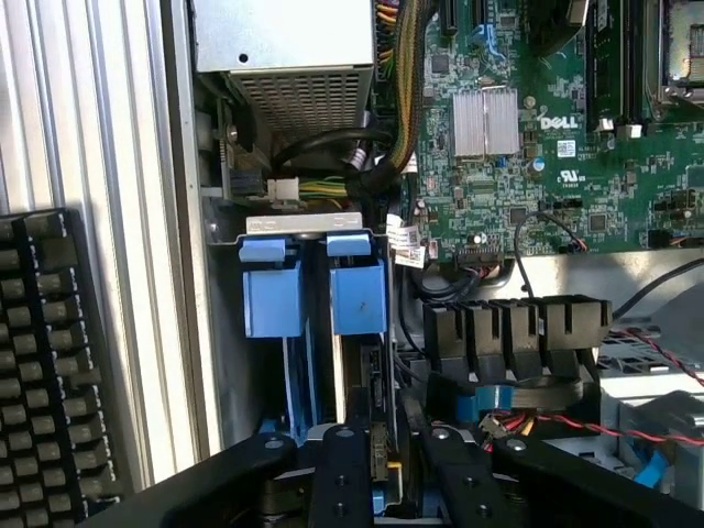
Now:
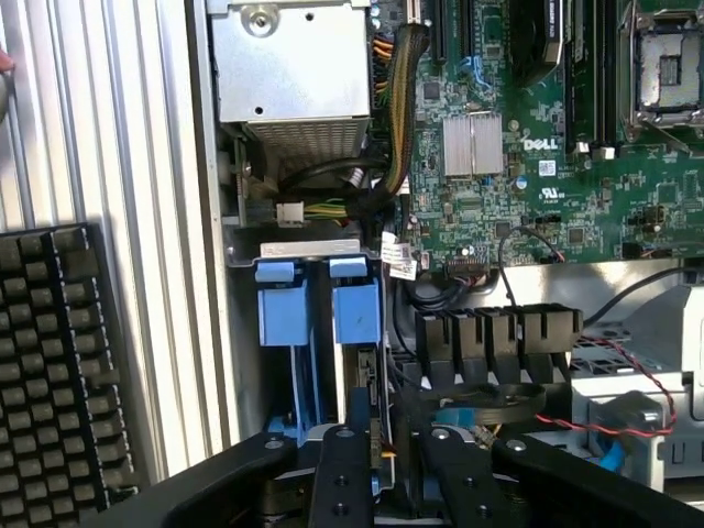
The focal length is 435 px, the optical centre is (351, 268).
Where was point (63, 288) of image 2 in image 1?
[37, 279]
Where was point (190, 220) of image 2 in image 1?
hidden
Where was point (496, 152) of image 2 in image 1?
[511, 130]
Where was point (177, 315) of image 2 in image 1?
[164, 309]
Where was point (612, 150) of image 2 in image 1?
[638, 127]
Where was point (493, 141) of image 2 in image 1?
[508, 118]
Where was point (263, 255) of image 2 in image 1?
[249, 231]
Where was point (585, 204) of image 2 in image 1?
[608, 187]
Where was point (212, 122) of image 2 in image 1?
[189, 74]
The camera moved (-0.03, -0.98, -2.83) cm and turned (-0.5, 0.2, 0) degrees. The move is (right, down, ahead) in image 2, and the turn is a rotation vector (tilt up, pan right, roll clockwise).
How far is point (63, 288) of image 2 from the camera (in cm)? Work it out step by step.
Same point in image 1: (37, 279)
Lens distortion: small
Without the rotation = (37, 279) rotated by (0.5, -0.2, 0) degrees = (35, 275)
Disparity in x = 35 − 63 = -28 px
Pixels from centre = 35 − 351 = -316 px
Depth = (focal length × move right − pixels from centre × move ahead) / disparity = (435 × (-0.03) − (-316) × (-2.83)) / (-28) = (-13.05 − 894.28) / (-28) = -907.33 / (-28) = 32.4 cm
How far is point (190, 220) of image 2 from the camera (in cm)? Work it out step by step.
Same point in image 1: hidden, so can't triangulate
Estimated depth ≈ 35.1 cm
